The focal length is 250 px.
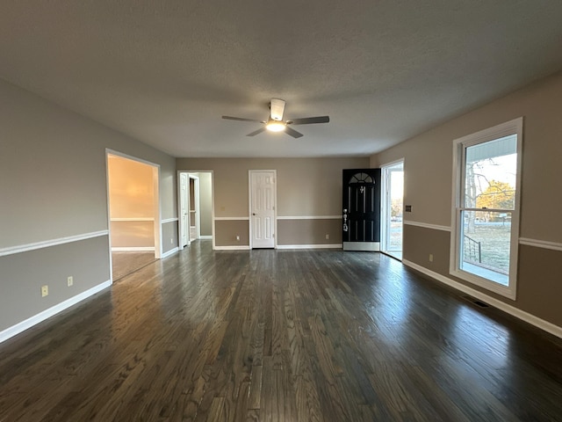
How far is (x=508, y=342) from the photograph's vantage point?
222 cm

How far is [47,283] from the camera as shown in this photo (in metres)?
2.77

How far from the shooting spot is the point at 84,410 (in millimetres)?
1527

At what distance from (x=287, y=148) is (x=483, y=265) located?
12.7ft

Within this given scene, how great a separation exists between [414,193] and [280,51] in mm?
3818

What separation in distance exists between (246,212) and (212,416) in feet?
17.5

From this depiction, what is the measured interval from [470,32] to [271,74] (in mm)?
1490

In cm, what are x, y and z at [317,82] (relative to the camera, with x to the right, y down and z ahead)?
(35, -125, 244)

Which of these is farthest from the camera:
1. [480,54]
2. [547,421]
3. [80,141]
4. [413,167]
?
[413,167]

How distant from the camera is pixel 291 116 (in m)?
3.43

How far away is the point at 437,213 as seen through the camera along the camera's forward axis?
402 centimetres

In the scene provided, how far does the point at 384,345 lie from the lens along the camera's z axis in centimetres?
217

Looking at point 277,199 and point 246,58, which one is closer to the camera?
point 246,58

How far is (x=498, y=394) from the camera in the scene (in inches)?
64.0

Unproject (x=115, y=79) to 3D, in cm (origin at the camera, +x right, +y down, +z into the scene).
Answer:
(-156, -123, 236)

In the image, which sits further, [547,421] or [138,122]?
[138,122]

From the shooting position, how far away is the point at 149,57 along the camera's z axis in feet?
6.57

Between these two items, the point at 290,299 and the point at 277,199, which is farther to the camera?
the point at 277,199

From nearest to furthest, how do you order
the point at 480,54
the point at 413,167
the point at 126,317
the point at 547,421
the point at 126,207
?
the point at 547,421 < the point at 480,54 < the point at 126,317 < the point at 413,167 < the point at 126,207

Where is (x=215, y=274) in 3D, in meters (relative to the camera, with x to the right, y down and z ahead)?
(-1.13, 1.09, 4.32)

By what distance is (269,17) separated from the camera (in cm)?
160

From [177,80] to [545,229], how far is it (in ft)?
12.5

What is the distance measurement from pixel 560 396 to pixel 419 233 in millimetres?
3114
